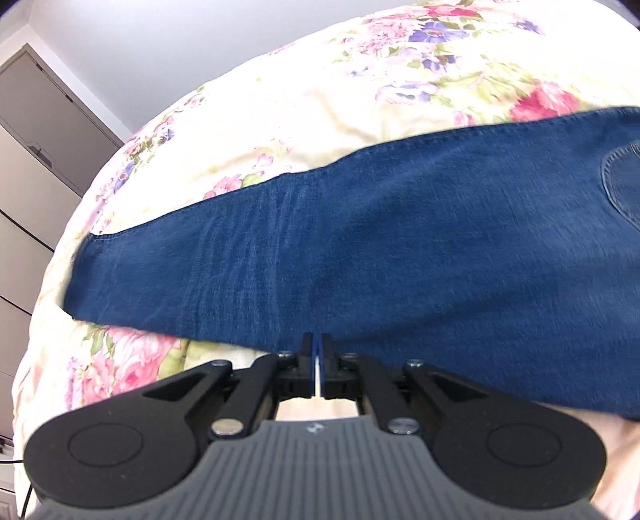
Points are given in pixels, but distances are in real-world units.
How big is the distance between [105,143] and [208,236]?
2.777 metres

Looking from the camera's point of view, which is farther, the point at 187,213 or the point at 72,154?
the point at 72,154

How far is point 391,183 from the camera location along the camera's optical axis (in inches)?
9.68

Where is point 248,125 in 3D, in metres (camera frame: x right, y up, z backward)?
(-0.110, 0.233, -0.440)

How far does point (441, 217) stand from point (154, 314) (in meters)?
0.320

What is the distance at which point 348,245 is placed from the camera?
0.239 metres

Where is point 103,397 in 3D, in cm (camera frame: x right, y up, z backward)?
(-27.6, -16.7, -28.9)

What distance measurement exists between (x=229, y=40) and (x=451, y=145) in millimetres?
1982

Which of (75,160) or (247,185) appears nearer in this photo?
(247,185)

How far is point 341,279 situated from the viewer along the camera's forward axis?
23.0cm

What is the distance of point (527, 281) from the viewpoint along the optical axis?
0.156m

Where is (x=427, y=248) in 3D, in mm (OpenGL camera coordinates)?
(80, 15, -207)

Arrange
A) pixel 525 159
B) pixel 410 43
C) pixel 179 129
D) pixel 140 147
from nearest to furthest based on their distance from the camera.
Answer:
pixel 525 159
pixel 410 43
pixel 179 129
pixel 140 147

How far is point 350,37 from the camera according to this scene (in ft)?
1.575

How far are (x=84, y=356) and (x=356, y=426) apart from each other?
1.621 ft

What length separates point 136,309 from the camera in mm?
341

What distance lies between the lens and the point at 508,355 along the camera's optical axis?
0.474ft

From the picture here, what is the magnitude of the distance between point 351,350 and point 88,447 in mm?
175

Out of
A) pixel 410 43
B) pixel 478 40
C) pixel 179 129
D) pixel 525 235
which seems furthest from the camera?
pixel 179 129

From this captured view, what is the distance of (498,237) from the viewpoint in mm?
182

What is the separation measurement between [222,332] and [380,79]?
366 millimetres

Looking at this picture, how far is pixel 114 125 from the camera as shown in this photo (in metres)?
2.159

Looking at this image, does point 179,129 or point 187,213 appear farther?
point 179,129
